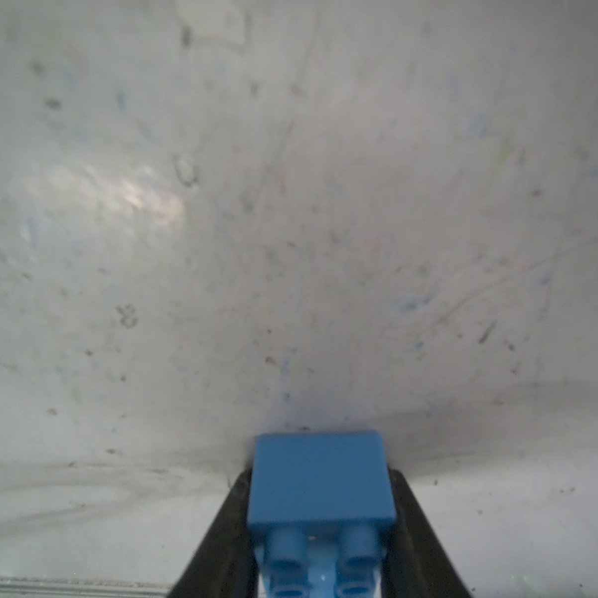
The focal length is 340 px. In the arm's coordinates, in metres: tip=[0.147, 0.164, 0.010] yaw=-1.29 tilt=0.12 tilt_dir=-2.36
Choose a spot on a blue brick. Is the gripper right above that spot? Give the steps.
Blue brick: at (319, 486)
Spot straight below the gripper: (324, 489)
Gap right in the picture ≈ -0.001 m
Gap up in the picture ≈ 0.020 m
Picture right, in the arm's axes = (cos(yaw), sin(yaw)) = (cos(-1.29), sin(-1.29)) = (0.277, -0.961)
Picture up, in the arm's axes = (-sin(yaw), cos(yaw)) = (0.961, 0.277)
Move = gap right × picture right + gap up × picture up = -0.001 × (0.277, -0.961) + 0.020 × (0.961, 0.277) = (0.019, 0.007) m
Target = tip + move = (0.147, 0.164) + (0.019, 0.007) = (0.166, 0.171) m
Length of the move = √(0.019² + 0.007²) = 0.02025 m
Lined up (within 0.02 m)? 0.02025 ≥ 0.02, so no
